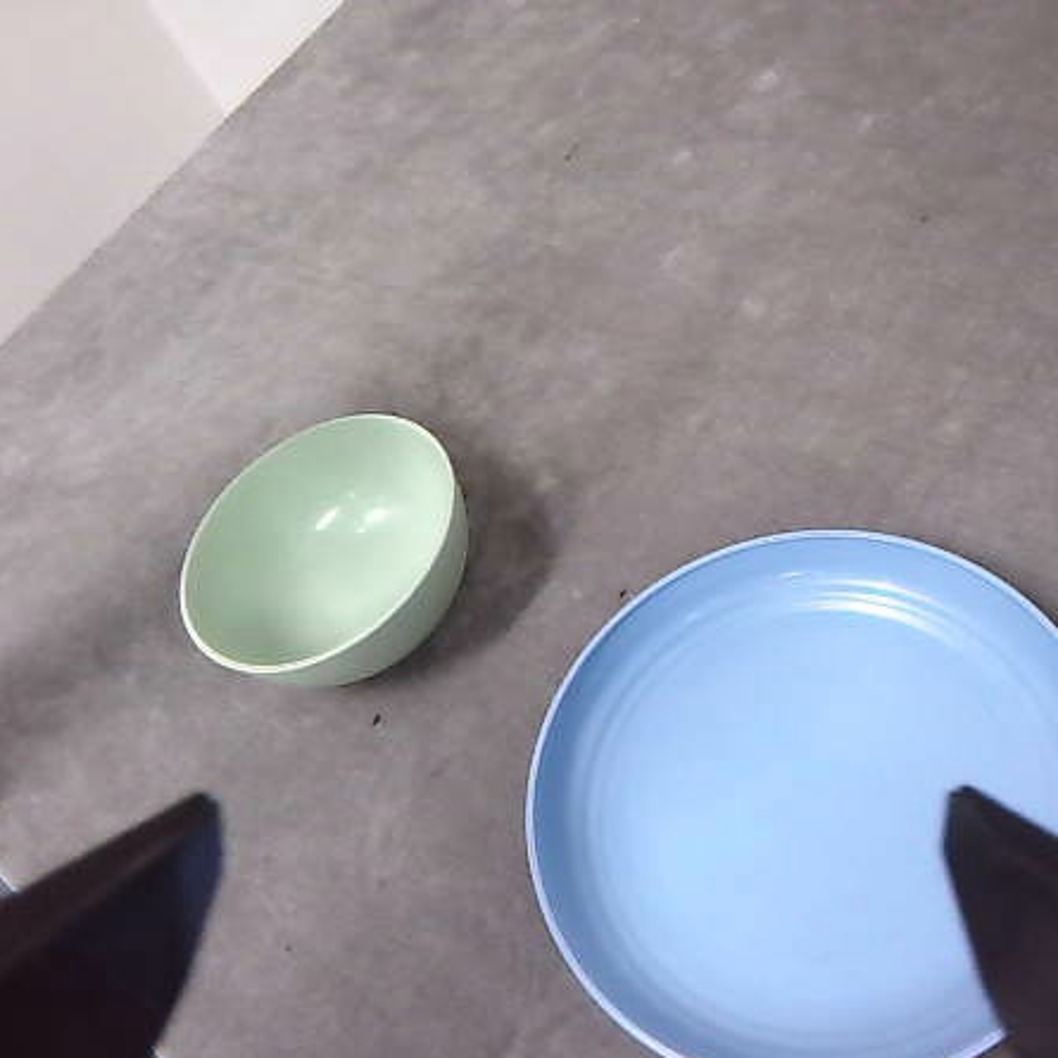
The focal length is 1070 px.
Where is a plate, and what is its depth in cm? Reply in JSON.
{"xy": [828, 809], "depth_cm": 38.0}
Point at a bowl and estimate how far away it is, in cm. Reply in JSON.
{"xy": [329, 545], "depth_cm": 54.3}
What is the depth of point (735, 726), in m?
0.405
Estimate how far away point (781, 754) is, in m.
0.395
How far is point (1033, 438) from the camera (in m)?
0.437
